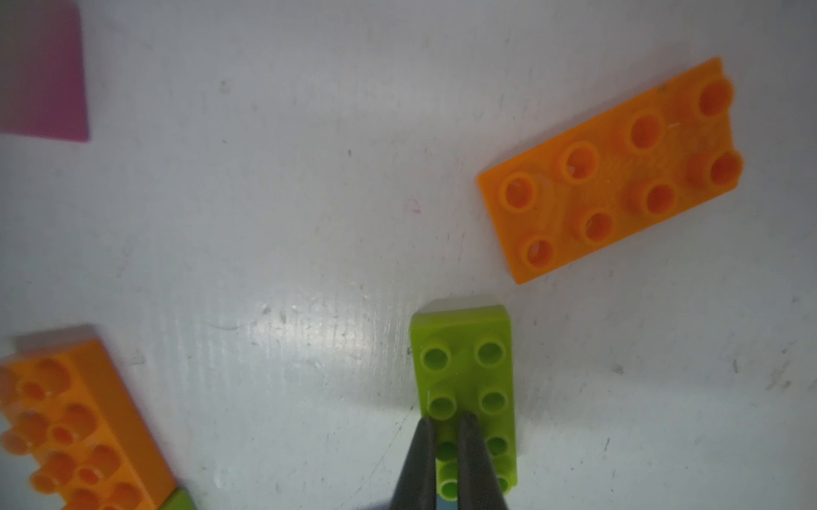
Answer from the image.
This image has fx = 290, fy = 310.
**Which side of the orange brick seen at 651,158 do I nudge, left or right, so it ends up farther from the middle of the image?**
Left

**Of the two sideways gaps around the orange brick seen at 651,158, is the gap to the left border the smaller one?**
No

